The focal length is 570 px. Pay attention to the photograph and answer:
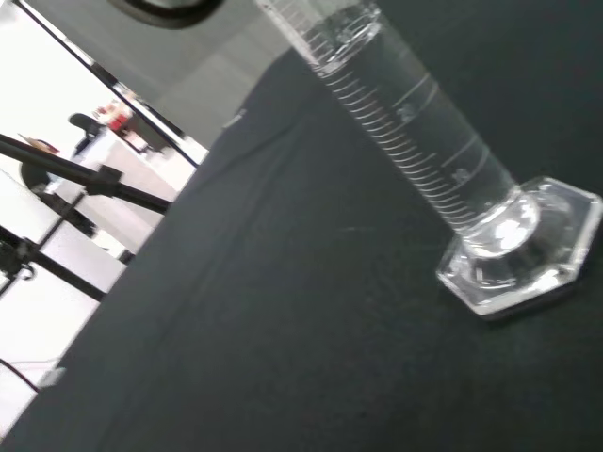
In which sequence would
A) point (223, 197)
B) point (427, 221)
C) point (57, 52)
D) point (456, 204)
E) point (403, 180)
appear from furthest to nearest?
point (57, 52)
point (223, 197)
point (403, 180)
point (427, 221)
point (456, 204)

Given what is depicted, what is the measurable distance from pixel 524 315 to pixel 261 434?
0.123 metres

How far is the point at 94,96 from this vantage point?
6280 mm

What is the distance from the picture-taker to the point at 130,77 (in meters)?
2.289

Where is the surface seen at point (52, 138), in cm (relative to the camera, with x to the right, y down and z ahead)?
(-257.4, -90.3, 594.1)

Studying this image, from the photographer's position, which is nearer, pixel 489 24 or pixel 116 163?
pixel 489 24

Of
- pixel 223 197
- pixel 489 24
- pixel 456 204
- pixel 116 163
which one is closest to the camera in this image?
pixel 456 204

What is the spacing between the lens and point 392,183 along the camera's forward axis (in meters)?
0.321

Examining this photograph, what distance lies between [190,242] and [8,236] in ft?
1.500

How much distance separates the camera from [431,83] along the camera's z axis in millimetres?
179

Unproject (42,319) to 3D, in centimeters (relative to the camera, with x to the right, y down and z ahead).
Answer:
(-95.8, 34.2, 213.3)

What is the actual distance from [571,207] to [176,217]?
50.5 centimetres

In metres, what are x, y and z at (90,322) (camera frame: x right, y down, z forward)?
(-0.216, 0.097, 0.588)

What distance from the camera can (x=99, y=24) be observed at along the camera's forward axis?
6.972 feet

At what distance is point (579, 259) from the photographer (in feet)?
0.602

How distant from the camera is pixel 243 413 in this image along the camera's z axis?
0.879 feet

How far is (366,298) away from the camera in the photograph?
0.261m

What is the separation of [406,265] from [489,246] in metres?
0.061

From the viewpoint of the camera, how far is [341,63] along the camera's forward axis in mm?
168

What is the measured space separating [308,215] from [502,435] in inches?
9.03

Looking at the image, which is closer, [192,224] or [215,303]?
[215,303]

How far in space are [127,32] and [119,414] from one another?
197.0 centimetres

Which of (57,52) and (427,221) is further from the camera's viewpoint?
(57,52)
